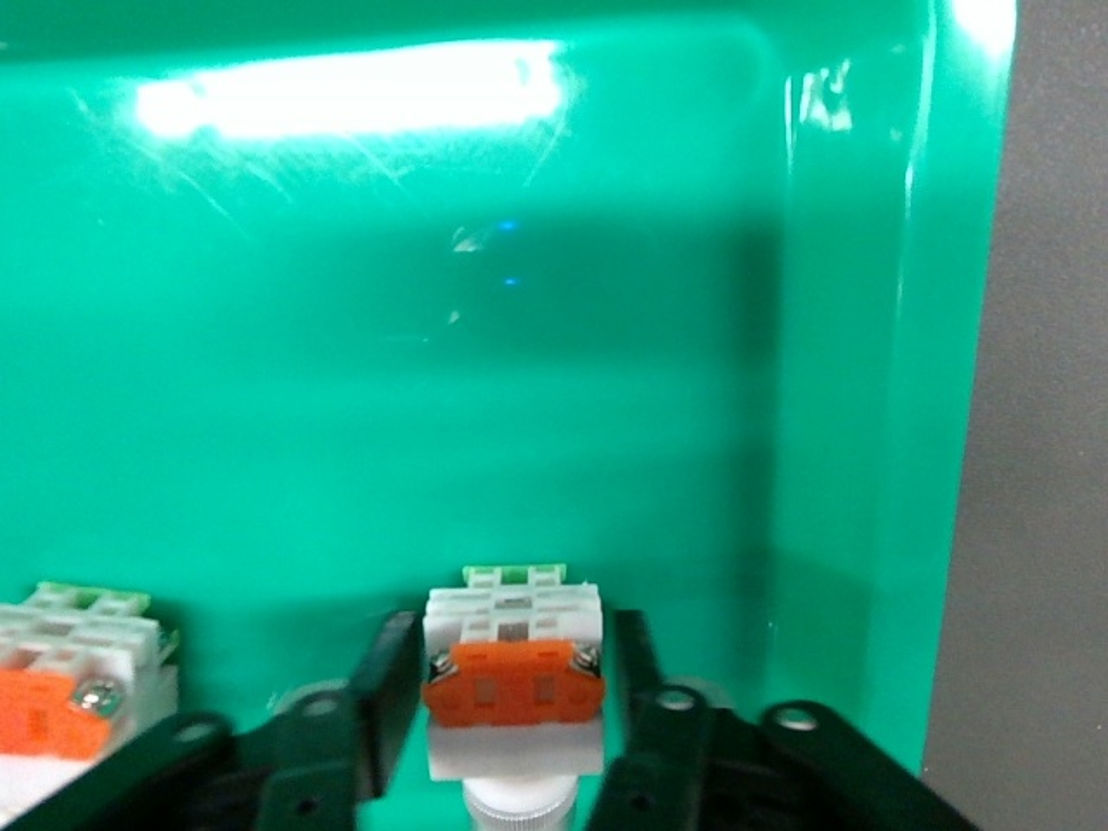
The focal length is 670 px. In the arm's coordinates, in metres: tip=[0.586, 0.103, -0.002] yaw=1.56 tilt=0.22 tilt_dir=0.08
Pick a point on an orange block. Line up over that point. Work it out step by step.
Orange block: pixel (516, 682)
Going straight down, the gripper lands at: (517, 676)
Offset right in the image ≈ 0.002 m
Offset up in the image ≈ 0.019 m
Image right, in the arm's axes = (cos(yaw), sin(yaw)) = (cos(1.56), sin(1.56)) = (0.011, 1.000)
Image up, in the arm's axes = (-sin(yaw), cos(yaw)) = (-1.000, 0.011)
Move = offset right × image right + offset up × image up = 0.002 × (0.011, 1.000) + 0.019 × (-1.000, 0.011) = (-0.019, 0.002) m
Target = tip + move = (0.586, 0.103) + (-0.019, 0.002) = (0.567, 0.105) m
Length of the move = √((-0.019)² + 0.002²) = 0.019 m
Lined up to begin with (within 0.02 m)? 0.019 < 0.02, so yes
